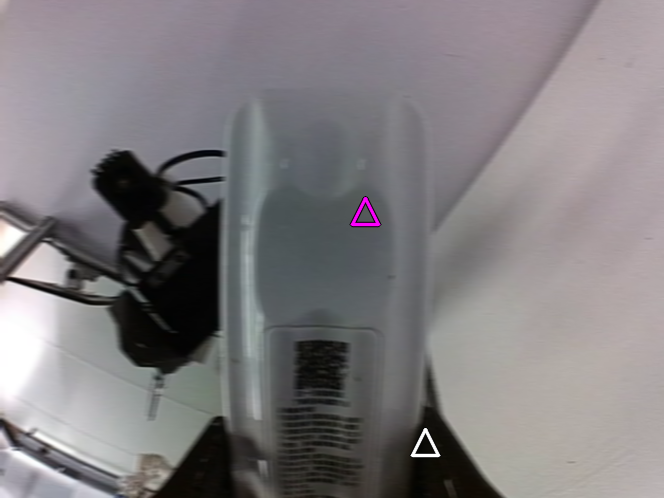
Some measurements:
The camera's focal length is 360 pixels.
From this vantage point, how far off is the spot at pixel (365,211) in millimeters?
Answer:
76 millimetres from the camera.
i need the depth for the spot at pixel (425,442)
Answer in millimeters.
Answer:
I'd say 77 millimetres.
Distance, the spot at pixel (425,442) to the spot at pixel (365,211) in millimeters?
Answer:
They're about 56 millimetres apart.
